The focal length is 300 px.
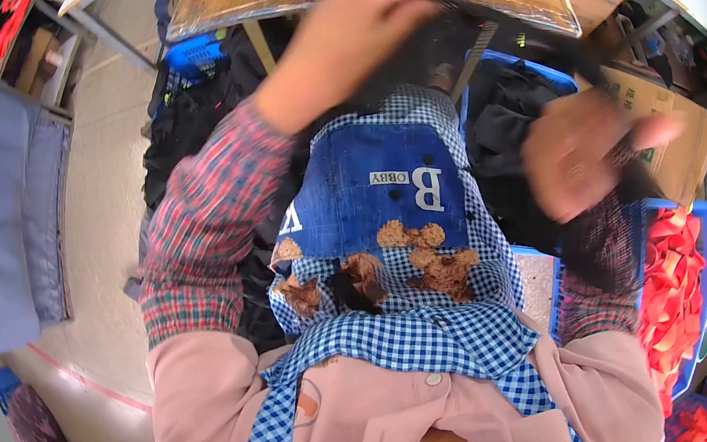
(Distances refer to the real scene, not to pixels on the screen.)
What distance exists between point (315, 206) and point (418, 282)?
6.94 inches

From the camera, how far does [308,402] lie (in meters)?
0.18

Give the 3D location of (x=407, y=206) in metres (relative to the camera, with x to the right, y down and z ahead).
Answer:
(0.078, -0.021, 0.428)

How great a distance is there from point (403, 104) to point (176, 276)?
14.34 inches

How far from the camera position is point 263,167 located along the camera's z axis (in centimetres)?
20.0

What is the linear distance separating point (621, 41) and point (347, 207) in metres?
1.46

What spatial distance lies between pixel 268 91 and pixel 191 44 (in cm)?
98.2

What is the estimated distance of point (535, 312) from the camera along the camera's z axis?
39.61 inches

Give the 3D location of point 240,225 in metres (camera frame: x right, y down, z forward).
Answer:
(-0.093, 0.004, 0.233)

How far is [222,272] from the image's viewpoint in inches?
10.51

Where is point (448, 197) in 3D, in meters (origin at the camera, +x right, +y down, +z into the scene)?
(0.136, -0.034, 0.413)

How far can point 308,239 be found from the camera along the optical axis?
438 mm

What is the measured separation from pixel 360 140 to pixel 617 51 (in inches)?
53.11

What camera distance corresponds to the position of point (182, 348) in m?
0.19

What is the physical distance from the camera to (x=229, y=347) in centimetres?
20.7

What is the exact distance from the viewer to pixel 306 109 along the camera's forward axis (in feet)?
0.59

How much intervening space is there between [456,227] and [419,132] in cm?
14.6

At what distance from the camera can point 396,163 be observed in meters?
0.41
